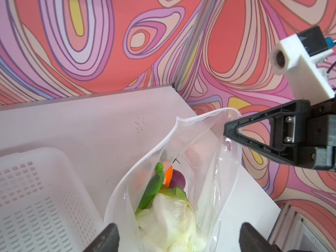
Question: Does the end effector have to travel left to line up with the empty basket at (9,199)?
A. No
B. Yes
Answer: B

